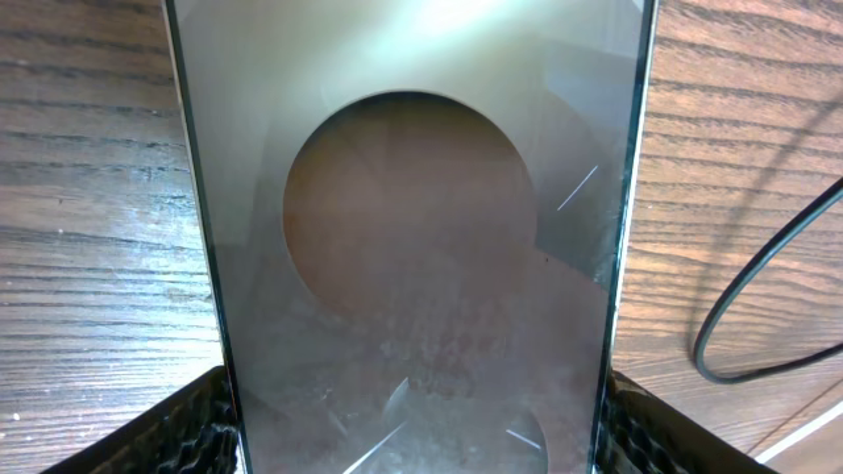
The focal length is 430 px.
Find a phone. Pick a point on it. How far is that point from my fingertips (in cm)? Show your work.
Where the fingertips would meet: pixel (418, 389), depth ≈ 9.5 cm
Phone: pixel (414, 131), depth ≈ 7.0 cm
Ahead = object depth - fingertip depth = 7.0 - 9.5 = -2.5 cm
Right of the fingertips ≈ 0.0 cm
Down from the fingertips ≈ -5.1 cm
Straight-line distance = √(ahead² + right² + down²) = √((-2.5)² + 0.0² + (-5.1)²) = 5.7 cm
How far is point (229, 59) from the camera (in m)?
0.07
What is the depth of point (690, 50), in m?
0.12
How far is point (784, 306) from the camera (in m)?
0.24
